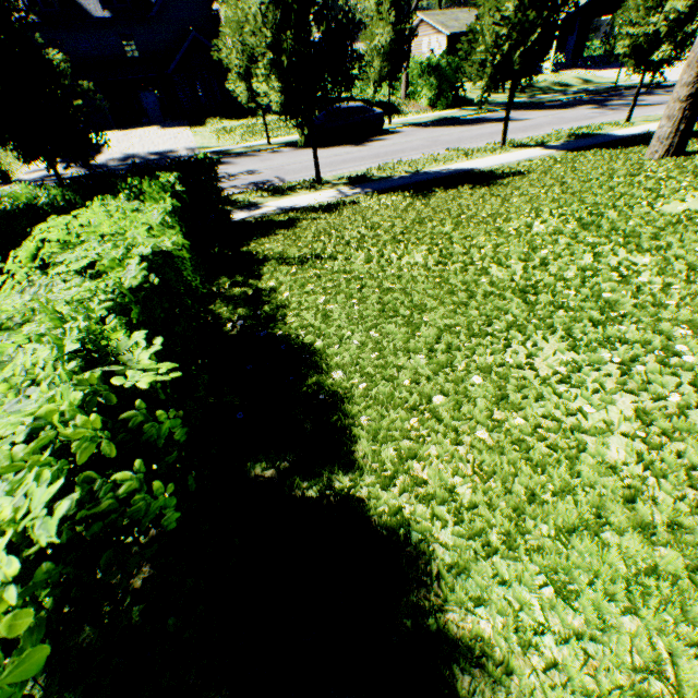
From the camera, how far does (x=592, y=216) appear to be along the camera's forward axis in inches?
240

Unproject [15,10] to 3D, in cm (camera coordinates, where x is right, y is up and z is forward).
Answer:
(-706, 718, 740)

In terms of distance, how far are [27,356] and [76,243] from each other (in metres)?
2.37

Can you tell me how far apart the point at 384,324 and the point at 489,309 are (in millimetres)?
1178

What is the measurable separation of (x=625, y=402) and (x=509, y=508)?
4.44 ft

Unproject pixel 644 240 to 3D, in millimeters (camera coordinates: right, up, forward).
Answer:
(4141, 1523, 4898)

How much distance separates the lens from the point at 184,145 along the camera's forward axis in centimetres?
2316

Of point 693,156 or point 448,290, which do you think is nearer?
point 448,290

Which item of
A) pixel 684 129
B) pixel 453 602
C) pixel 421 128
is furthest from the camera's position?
pixel 421 128

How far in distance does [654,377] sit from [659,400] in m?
0.19

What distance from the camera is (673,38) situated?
527 inches

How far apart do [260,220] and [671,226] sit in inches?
345

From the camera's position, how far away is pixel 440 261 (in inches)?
207

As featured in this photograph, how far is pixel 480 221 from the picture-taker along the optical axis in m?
6.88

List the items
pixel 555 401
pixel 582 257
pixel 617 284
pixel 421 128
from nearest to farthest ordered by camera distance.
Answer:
pixel 555 401 → pixel 617 284 → pixel 582 257 → pixel 421 128

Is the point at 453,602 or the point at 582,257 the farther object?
the point at 582,257

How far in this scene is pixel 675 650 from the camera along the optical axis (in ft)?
4.83

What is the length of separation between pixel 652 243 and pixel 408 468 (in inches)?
201

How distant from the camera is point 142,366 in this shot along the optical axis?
1478 millimetres

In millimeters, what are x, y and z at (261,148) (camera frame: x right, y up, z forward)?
(-5023, 11451, 19969)

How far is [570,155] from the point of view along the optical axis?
12188 mm

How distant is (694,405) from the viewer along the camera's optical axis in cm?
249

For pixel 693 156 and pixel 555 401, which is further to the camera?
pixel 693 156
